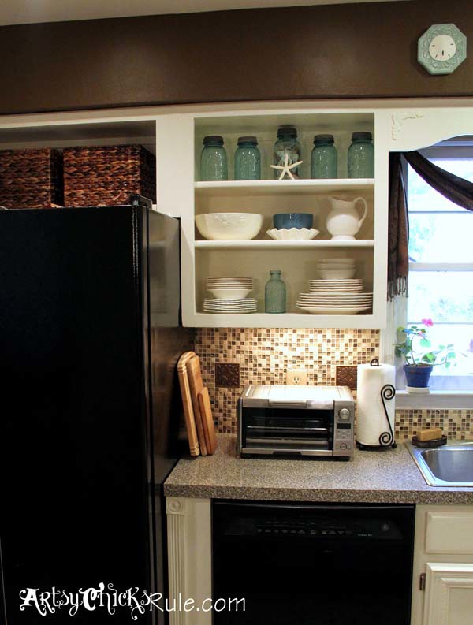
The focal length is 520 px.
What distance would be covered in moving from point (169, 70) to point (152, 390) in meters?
1.22

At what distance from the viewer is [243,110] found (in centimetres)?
199

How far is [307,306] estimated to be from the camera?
2.06 m

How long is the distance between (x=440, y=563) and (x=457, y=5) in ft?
6.52

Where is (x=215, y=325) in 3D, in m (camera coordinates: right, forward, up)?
(-0.08, 2.06, -0.05)

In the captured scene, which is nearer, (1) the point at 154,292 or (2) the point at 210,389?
(1) the point at 154,292

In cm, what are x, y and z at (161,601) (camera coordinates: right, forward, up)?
(-25, 176, -98)

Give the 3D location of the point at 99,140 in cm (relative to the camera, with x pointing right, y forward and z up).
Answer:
(-61, 232, 77)

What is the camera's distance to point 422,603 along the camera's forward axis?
1.76 m

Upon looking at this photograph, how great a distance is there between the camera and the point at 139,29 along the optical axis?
6.55ft

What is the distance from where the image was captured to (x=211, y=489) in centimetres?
178

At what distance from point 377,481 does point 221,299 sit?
0.89m

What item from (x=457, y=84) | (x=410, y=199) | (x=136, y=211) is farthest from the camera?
(x=410, y=199)

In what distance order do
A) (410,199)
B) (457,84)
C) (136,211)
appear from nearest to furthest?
(136,211) → (457,84) → (410,199)

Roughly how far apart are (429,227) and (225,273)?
93cm

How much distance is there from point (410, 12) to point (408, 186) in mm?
680

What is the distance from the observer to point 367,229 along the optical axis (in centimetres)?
218

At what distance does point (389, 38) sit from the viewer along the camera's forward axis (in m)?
1.92

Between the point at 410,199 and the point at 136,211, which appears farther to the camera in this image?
the point at 410,199

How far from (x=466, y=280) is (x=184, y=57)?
4.97ft

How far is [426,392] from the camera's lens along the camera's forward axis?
7.45 ft

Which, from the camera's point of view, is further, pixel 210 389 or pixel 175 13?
pixel 210 389

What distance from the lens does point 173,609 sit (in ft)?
5.96
